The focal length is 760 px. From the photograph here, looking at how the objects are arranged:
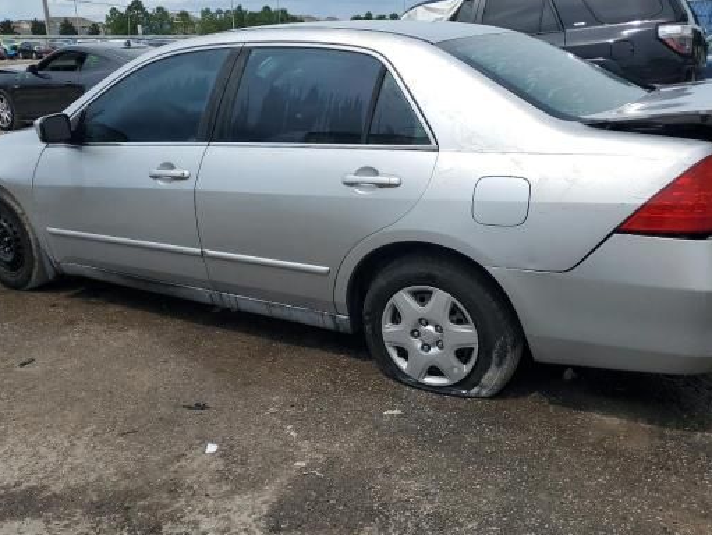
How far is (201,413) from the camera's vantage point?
335 cm

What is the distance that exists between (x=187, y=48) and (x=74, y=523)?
250 centimetres

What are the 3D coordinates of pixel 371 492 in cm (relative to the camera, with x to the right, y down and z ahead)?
(5, 80, 270)

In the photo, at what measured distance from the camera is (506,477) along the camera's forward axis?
2.75m

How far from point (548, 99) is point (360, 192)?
2.88 ft

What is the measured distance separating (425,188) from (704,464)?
1476 mm

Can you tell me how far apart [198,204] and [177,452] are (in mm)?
1284

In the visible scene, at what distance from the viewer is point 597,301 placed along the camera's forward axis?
111 inches

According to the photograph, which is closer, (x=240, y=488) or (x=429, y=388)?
(x=240, y=488)

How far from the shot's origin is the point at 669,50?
25.6 feet

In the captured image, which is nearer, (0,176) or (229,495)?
(229,495)

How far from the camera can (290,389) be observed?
3.54 meters

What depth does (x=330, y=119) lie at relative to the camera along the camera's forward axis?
136 inches

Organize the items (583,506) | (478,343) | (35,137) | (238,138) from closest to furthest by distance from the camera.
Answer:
(583,506) < (478,343) < (238,138) < (35,137)

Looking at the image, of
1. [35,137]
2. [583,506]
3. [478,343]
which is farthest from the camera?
[35,137]

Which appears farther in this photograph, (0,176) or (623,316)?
(0,176)

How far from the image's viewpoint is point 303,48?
3621mm

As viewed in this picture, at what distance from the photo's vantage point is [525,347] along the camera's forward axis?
3244 mm

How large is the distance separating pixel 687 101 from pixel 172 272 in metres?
2.65

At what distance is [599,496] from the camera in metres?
2.60

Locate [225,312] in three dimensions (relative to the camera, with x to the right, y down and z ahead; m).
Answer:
(-0.79, 0.27, 4.60)

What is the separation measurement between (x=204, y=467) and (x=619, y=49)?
686 centimetres

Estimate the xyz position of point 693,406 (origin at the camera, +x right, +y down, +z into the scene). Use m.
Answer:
(1.42, 0.58, 3.17)
